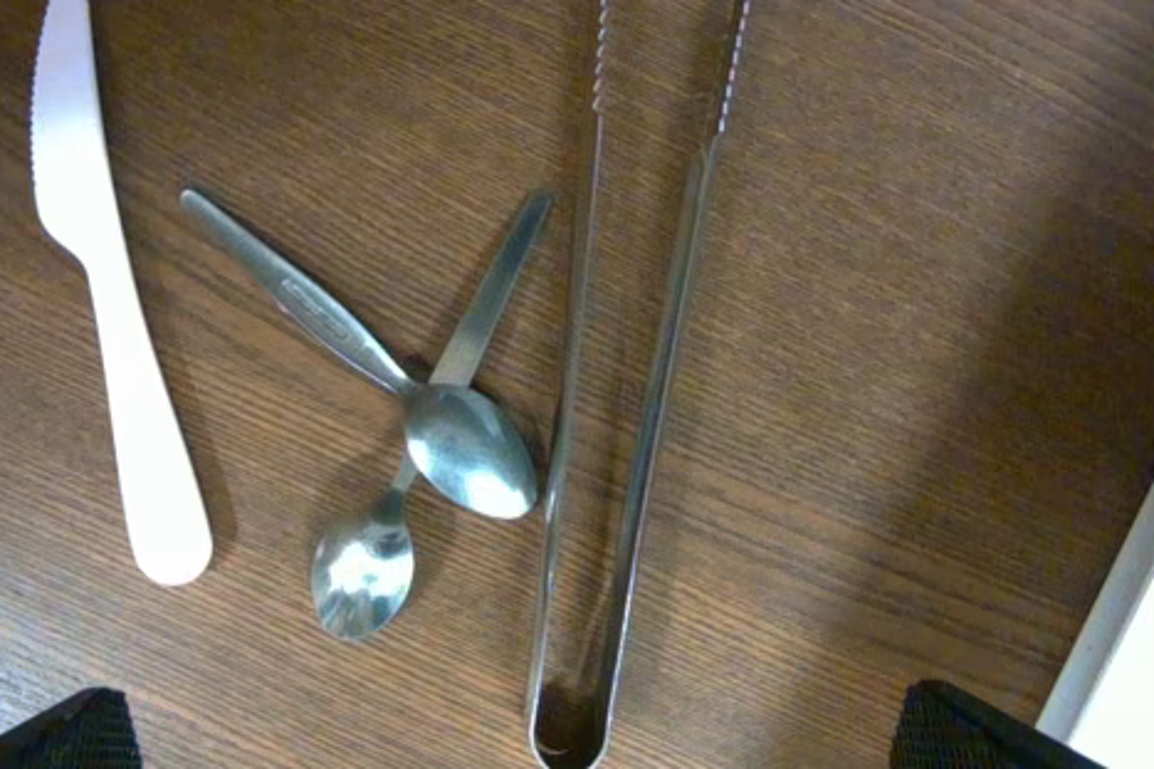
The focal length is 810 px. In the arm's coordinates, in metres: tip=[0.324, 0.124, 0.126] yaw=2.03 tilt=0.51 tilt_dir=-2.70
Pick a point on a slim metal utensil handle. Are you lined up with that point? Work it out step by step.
Slim metal utensil handle: at (572, 760)
Where the gripper would land: (510, 587)
Offset right in the picture ≈ 0.018 m
Offset up in the picture ≈ -0.049 m
Picture right, in the arm's axes = (cos(yaw), sin(yaw)) = (cos(2.03), sin(2.03)) = (-0.443, 0.896)
Picture up, in the arm's axes = (-sin(yaw), cos(yaw)) = (-0.896, -0.443)
Move = offset right × picture right + offset up × picture up = 0.018 × (-0.443, 0.896) + (-0.049) × (-0.896, -0.443) = (0.036, 0.038) m
Target = tip + move = (0.324, 0.124) + (0.036, 0.038) = (0.360, 0.162) m
Length of the move = √(0.036² + 0.038²) = 0.052 m
Lined up (within 0.02 m)? 0.052 ≥ 0.02, so no
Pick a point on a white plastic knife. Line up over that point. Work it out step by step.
White plastic knife: at (77, 206)
Where the gripper would land: (510, 587)
Offset right in the picture ≈ -0.125 m
Offset up in the picture ≈ 0.106 m
Picture right, in the arm's axes = (cos(yaw), sin(yaw)) = (cos(2.03), sin(2.03)) = (-0.443, 0.896)
Picture up, in the arm's axes = (-sin(yaw), cos(yaw)) = (-0.896, -0.443)
Move = offset right × picture right + offset up × picture up = -0.125 × (-0.443, 0.896) + 0.106 × (-0.896, -0.443) = (-0.040, -0.159) m
Target = tip + move = (0.324, 0.124) + (-0.040, -0.159) = (0.284, -0.035) m
Length of the move = √((-0.040)² + (-0.159)²) = 0.164 m
Lined up before moving (within 0.02 m)? 0.164 ≥ 0.02, so no
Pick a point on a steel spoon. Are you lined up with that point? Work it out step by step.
Steel spoon: at (465, 443)
Where the gripper would land: (510, 587)
Offset right in the picture ≈ -0.014 m
Offset up in the picture ≈ 0.040 m
Picture right, in the arm's axes = (cos(yaw), sin(yaw)) = (cos(2.03), sin(2.03)) = (-0.443, 0.896)
Picture up, in the arm's axes = (-sin(yaw), cos(yaw)) = (-0.896, -0.443)
Move = offset right × picture right + offset up × picture up = -0.014 × (-0.443, 0.896) + 0.040 × (-0.896, -0.443) = (-0.030, -0.030) m
Target = tip + move = (0.324, 0.124) + (-0.030, -0.030) = (0.294, 0.094) m
Length of the move = √((-0.030)² + (-0.030)²) = 0.042 m
Lined up (within 0.02 m)? 0.042 ≥ 0.02, so no
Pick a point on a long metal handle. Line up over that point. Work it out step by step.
Long metal handle: at (324, 317)
Where the gripper would land: (510, 587)
Offset right in the picture ≈ -0.054 m
Offset up in the picture ≈ 0.076 m
Picture right, in the arm's axes = (cos(yaw), sin(yaw)) = (cos(2.03), sin(2.03)) = (-0.443, 0.896)
Picture up, in the arm's axes = (-sin(yaw), cos(yaw)) = (-0.896, -0.443)
Move = offset right × picture right + offset up × picture up = -0.054 × (-0.443, 0.896) + 0.076 × (-0.896, -0.443) = (-0.044, -0.082) m
Target = tip + move = (0.324, 0.124) + (-0.044, -0.082) = (0.280, 0.042) m
Length of the move = √((-0.044)² + (-0.082)²) = 0.093 m
Lined up before moving (within 0.02 m)? 0.093 ≥ 0.02, so no
